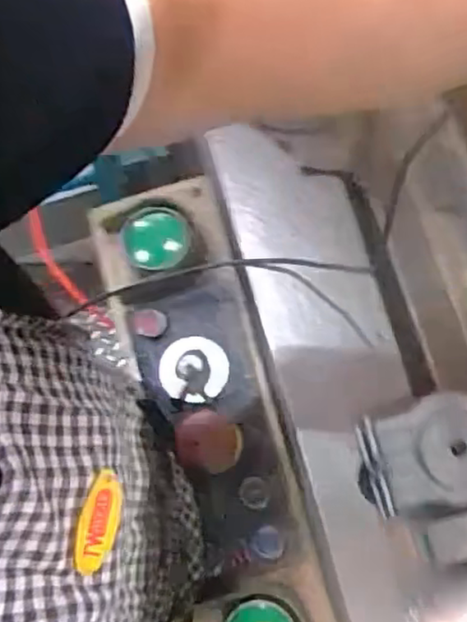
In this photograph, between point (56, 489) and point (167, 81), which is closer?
point (56, 489)

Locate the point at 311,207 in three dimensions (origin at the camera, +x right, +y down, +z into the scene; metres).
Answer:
(0.078, -0.100, 0.645)

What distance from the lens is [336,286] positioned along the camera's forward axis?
2.008ft

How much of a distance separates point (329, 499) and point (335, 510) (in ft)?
0.041

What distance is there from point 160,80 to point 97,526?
216 millimetres

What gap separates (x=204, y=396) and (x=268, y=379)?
0.260ft

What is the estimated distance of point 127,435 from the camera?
1.309 ft

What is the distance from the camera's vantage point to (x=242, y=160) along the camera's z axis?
657 mm

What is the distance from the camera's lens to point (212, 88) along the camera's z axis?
333 millimetres

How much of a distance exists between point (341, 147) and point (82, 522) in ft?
1.537

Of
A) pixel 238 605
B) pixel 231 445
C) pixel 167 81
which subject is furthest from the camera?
pixel 231 445

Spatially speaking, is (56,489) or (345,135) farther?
(345,135)

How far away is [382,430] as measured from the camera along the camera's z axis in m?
0.534

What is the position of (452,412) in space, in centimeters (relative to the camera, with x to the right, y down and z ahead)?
(18.8, 8.6, 53.6)

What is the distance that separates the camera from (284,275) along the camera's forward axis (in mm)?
617

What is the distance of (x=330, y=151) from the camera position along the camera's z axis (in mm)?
646

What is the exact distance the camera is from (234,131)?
0.663 metres

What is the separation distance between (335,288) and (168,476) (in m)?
0.236

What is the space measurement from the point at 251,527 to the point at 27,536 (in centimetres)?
37.6

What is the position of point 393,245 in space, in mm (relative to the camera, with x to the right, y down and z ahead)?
(153, -62, 615)

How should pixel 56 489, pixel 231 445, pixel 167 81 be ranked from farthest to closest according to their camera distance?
1. pixel 231 445
2. pixel 167 81
3. pixel 56 489

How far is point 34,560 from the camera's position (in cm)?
26.7
